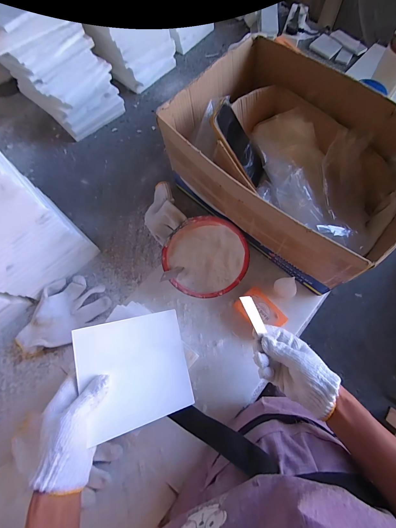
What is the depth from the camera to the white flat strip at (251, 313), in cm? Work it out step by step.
Edge pixels: (244, 296), (263, 335)
Physical size across the line of sight ≈ 6.5 cm
Apparent size = √((263 − 244)² + (335 − 296)²) = 43 px
Focal length ≈ 250 px
Depth = focal length × physical size ÷ apparent size = 250 × 6.5 ÷ 43 = 37.8 cm
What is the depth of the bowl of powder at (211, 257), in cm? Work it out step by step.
Edge pixels: (161, 257), (249, 257)
Physical size across the line of sight ≈ 18.3 cm
Apparent size = 249 − 161 = 88 px
Depth = focal length × physical size ÷ apparent size = 250 × 18.3 ÷ 88 = 52.0 cm
